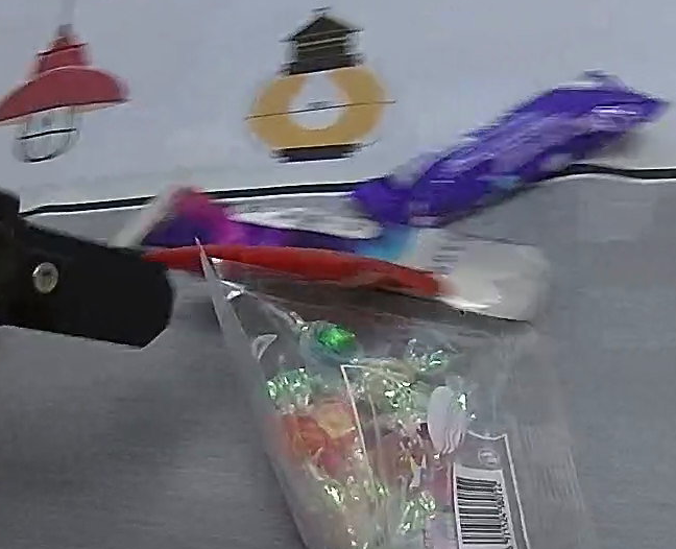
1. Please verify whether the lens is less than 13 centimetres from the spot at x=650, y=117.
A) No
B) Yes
A)
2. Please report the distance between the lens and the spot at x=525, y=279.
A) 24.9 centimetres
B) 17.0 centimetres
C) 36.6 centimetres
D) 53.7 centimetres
A)
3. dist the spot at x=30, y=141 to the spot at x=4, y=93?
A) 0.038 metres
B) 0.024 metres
A)
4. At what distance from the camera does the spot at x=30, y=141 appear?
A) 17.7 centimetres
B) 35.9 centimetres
B)
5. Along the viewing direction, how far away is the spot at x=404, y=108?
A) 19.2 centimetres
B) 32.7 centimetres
B)
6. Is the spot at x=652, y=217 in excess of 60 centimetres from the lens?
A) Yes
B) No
B)
